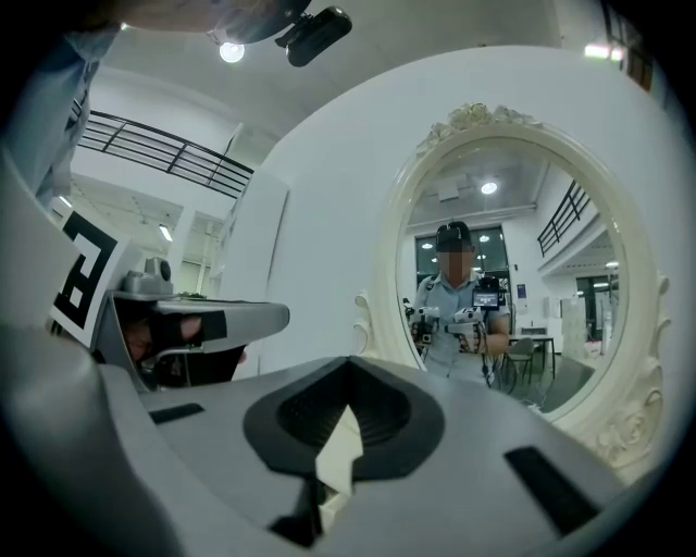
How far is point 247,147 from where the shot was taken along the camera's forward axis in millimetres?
2398

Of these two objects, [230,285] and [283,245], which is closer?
[230,285]

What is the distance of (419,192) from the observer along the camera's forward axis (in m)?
0.321

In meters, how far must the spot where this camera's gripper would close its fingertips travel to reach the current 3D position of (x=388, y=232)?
0.273

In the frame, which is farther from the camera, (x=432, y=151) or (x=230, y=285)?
(x=230, y=285)

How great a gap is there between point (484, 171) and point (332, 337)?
540mm

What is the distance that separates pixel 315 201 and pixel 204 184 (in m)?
3.266

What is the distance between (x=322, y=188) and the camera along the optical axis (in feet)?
2.259

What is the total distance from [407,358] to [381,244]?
0.221 metres

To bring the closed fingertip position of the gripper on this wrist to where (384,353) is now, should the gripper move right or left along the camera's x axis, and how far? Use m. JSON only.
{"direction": "right", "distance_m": 0.068}

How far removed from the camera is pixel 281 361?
22.82 inches

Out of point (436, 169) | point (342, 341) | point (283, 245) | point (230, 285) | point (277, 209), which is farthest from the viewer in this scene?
point (277, 209)

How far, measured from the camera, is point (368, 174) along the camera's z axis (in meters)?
0.491

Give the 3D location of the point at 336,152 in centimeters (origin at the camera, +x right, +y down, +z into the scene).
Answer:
(-5.7, -60.8, 70.4)

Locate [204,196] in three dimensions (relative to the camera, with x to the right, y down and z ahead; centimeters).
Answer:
(-269.4, -148.2, 232.5)

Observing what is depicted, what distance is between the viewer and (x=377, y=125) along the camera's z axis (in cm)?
53.0

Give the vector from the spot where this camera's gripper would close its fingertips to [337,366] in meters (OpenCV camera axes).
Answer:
(0.001, 0.003, -0.014)

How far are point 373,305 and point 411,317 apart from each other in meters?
0.075

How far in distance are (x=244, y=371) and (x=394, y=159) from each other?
107.3 cm

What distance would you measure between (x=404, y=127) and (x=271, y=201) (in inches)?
32.90

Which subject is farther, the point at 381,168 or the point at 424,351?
the point at 381,168

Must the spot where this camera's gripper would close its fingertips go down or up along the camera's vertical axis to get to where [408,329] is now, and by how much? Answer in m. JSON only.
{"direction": "down", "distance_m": 0.045}

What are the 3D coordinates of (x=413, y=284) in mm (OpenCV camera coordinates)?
(129, 19, 308)

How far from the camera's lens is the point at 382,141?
1.570 feet

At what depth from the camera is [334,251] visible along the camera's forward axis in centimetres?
51.4

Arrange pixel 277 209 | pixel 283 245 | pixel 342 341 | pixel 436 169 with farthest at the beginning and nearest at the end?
pixel 277 209 → pixel 283 245 → pixel 342 341 → pixel 436 169

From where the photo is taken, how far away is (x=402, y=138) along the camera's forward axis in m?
0.412
